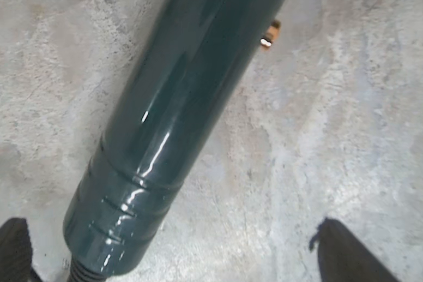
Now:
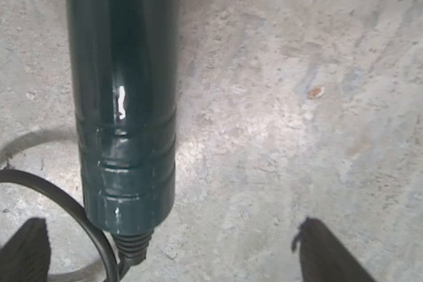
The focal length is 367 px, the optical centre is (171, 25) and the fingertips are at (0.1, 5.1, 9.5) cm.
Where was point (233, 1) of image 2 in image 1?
[350, 200]
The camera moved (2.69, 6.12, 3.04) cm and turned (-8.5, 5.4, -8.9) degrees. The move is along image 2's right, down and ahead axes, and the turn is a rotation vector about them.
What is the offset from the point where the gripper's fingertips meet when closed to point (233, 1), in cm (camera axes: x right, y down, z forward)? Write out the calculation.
Same point in image 1: (350, 200)
Lens distortion: small, but non-square pixels can throw off triangulation
Depth ≈ 13.3 cm
Right of the camera = (x - centre x) × depth / focal length = (233 - 171) × 13.3 / 367 = 2.2 cm
Down from the camera = (y - centre y) × depth / focal length = (1 - 25) × 13.3 / 367 = -0.9 cm
Offset = (right, down, depth) - fingertips = (2.2, -0.9, 13.3) - (0.1, 5.1, 9.5) = (2.1, -6.0, 3.8) cm
Between the fingers? no
